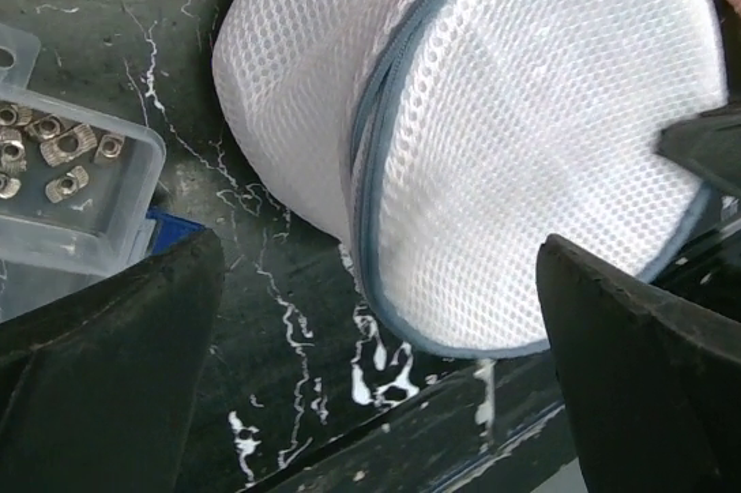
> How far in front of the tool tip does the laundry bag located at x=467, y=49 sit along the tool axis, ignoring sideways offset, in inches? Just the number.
2.0
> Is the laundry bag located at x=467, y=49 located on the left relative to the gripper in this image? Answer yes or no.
No
